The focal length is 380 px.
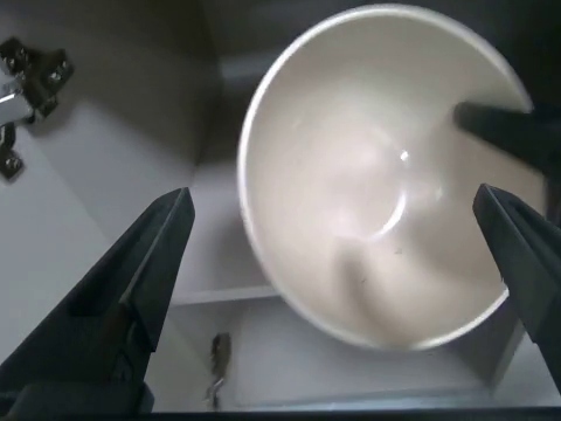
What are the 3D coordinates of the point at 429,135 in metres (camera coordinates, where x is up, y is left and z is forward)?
(0.044, -0.087, 0.218)

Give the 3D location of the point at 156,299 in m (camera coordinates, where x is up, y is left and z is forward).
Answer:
(-0.022, 0.031, 0.097)

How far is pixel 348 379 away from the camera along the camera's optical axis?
1.887 ft

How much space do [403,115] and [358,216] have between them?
6.5cm

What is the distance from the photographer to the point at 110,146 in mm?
346

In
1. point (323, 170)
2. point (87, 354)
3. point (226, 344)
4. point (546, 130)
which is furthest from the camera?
point (226, 344)

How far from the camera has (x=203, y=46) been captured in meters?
0.62

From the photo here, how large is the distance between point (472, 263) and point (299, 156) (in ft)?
0.36

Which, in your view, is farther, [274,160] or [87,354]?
[274,160]

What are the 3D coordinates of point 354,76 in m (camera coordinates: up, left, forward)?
(0.073, -0.041, 0.208)

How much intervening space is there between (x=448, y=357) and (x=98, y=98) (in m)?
0.58

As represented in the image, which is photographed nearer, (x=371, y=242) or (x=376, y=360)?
(x=371, y=242)

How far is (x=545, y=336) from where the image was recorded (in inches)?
3.38

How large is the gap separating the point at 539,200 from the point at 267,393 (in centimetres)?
50.8

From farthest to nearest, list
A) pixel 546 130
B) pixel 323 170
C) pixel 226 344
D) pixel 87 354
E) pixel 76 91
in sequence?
pixel 226 344
pixel 76 91
pixel 323 170
pixel 546 130
pixel 87 354

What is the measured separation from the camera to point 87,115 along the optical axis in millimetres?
319

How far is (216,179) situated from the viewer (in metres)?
0.50

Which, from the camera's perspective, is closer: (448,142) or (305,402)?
(448,142)

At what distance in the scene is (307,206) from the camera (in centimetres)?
21.4

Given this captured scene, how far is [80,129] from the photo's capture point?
1.015 ft

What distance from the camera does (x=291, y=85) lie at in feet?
0.61

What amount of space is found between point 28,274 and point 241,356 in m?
0.41

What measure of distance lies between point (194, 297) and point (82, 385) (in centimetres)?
34.3
